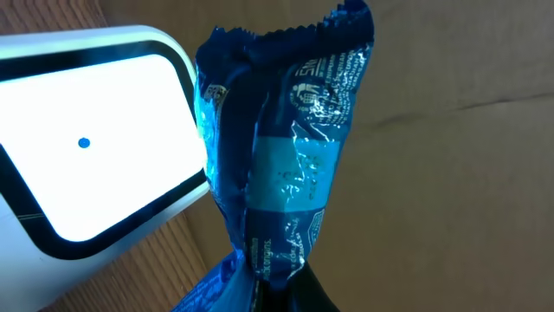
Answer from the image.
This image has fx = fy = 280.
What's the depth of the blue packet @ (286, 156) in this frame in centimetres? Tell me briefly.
Approximately 6.1 centimeters.
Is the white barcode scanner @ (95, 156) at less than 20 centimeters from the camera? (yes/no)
yes
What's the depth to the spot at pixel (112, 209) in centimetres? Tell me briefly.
11.0 centimeters from the camera.
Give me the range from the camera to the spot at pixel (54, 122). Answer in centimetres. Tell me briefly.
That's 9.5 centimeters.
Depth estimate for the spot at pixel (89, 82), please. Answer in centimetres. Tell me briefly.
Close to 10.4 centimeters.
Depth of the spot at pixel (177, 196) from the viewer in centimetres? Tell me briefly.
13.3 centimeters from the camera.
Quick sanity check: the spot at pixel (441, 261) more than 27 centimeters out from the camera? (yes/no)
no
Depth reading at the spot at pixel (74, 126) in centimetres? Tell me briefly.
It's roughly 10.0 centimeters from the lens.
